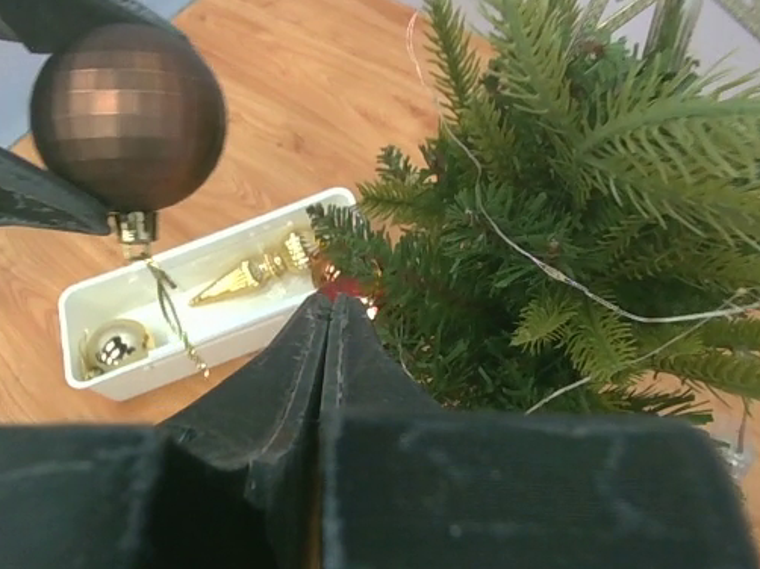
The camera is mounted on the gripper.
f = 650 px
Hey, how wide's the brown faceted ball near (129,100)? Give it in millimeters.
46 mm.
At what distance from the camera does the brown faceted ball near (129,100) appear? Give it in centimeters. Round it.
15 cm.
